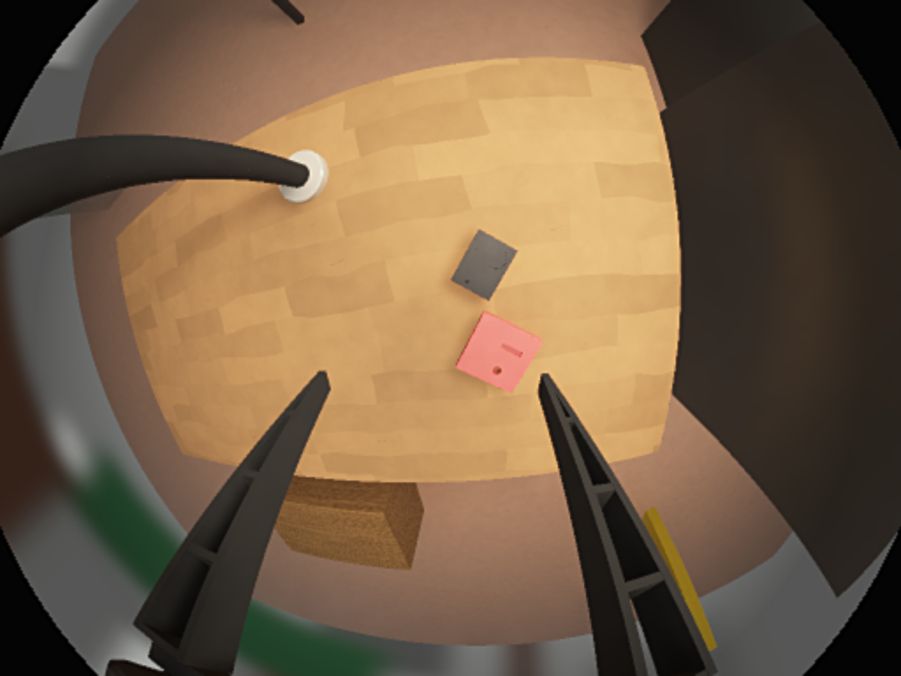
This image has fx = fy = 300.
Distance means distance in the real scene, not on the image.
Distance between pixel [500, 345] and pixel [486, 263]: 12.6 centimeters
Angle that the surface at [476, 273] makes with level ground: 1°
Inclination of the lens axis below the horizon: 71°
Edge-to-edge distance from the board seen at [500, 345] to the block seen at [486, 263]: 1.8 centimeters
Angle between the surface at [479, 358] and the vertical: 90°
